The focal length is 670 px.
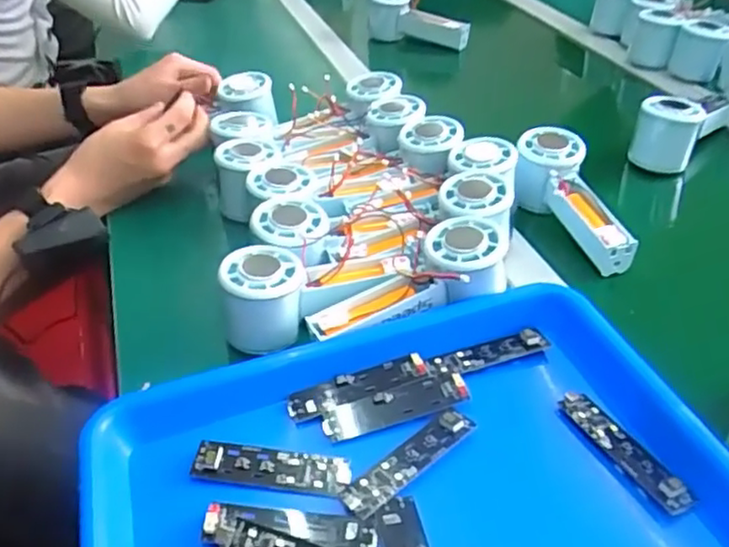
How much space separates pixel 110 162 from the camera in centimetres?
62.0

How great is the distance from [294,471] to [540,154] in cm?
34.4

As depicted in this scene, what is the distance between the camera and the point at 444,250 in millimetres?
473

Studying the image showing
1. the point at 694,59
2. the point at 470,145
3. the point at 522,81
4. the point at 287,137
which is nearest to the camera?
the point at 470,145

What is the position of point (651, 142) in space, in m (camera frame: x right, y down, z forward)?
(0.277, -0.127, 0.652)

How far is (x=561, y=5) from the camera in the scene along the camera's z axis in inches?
46.88

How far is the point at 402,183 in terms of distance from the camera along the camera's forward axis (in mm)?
579

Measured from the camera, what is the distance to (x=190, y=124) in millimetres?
651

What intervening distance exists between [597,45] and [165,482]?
0.81 meters

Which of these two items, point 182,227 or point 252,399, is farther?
point 182,227

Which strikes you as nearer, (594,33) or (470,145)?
(470,145)

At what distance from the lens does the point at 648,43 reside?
0.82 metres

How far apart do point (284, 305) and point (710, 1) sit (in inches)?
29.26

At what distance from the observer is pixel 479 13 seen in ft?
4.39

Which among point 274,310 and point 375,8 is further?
point 375,8

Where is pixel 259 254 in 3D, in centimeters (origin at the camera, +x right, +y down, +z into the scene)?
(-7.5, -1.3, 48.0)

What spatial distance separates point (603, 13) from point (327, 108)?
0.48 m

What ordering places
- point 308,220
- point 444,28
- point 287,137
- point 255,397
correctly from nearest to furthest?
1. point 255,397
2. point 308,220
3. point 287,137
4. point 444,28

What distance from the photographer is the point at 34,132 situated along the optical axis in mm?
765

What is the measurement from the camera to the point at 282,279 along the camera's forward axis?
1.505 ft

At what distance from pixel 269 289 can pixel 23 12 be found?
0.87 metres

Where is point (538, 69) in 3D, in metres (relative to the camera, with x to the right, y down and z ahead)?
(0.331, -0.389, 1.286)

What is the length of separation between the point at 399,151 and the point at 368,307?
0.631 feet
